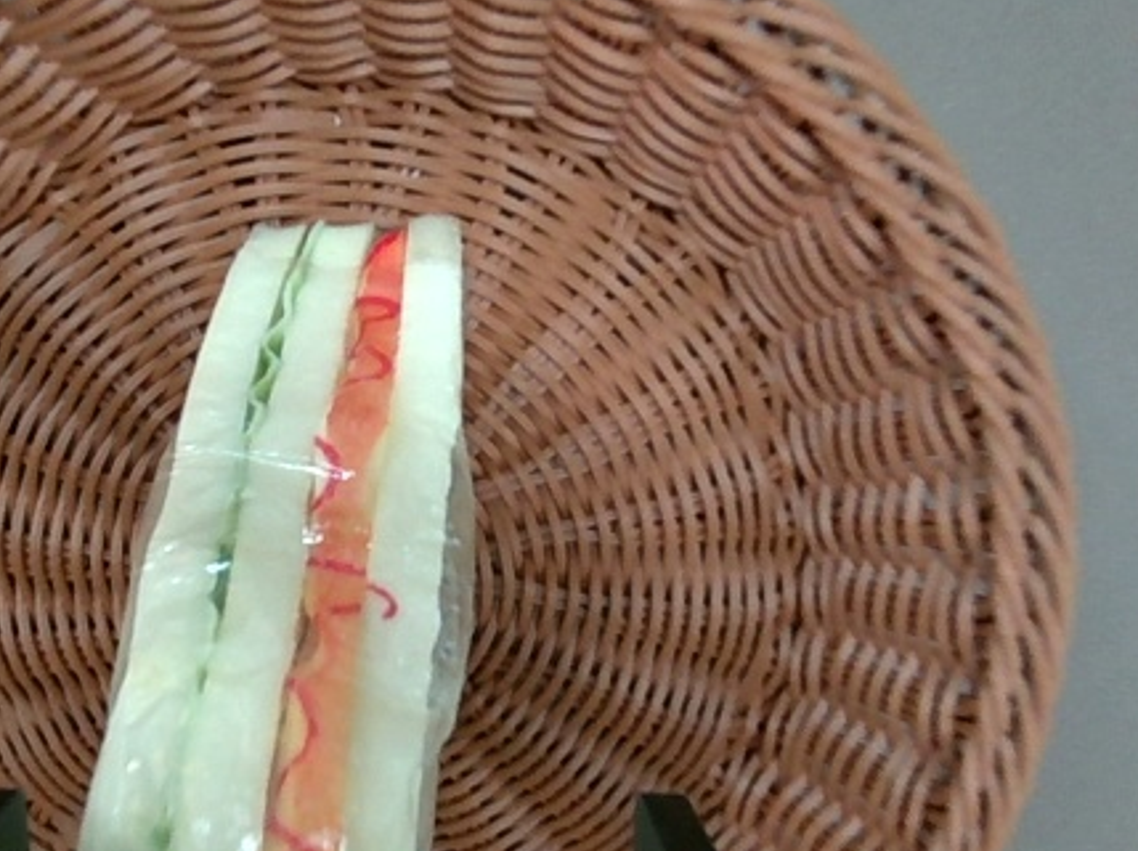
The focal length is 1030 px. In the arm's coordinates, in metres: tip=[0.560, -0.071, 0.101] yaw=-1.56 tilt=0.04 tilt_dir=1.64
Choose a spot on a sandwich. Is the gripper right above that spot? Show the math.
Sandwich: pixel (290, 656)
Where the gripper would land: (339, 809)
Error right in the image ≈ -0.007 m
Error up in the image ≈ 0.026 m
Image right, in the arm's axes = (cos(yaw), sin(yaw)) = (cos(-1.56), sin(-1.56)) = (0.011, -1.000)
Image up, in the arm's axes = (-sin(yaw), cos(yaw)) = (1.000, 0.011)
Move = error right × image right + error up × image up = -0.007 × (0.011, -1.000) + 0.026 × (1.000, 0.011) = (0.026, 0.007) m
Goal = tip + move = (0.560, -0.071) + (0.026, 0.007) = (0.586, -0.064) m
Distance to move = √(0.026² + 0.007²) = 0.027 m
Lined up (within 0.02 m)? 0.027 ≥ 0.02, so no
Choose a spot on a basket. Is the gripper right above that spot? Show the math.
Basket: pixel (810, 412)
Where the gripper would land: (339, 809)
Error right in the image ≈ 0.099 m
Error up in the image ≈ 0.054 m
Image right, in the arm's axes = (cos(yaw), sin(yaw)) = (cos(-1.56), sin(-1.56)) = (0.011, -1.000)
Image up, in the arm's axes = (-sin(yaw), cos(yaw)) = (1.000, 0.011)
Move = error right × image right + error up × image up = 0.099 × (0.011, -1.000) + 0.054 × (1.000, 0.011) = (0.055, -0.098) m
Goal = tip + move = (0.560, -0.071) + (0.055, -0.098) = (0.615, -0.169) m
Distance to move = √(0.055² + (-0.098)²) = 0.112 m
Lined up (within 0.02 m)? 0.112 ≥ 0.02, so no
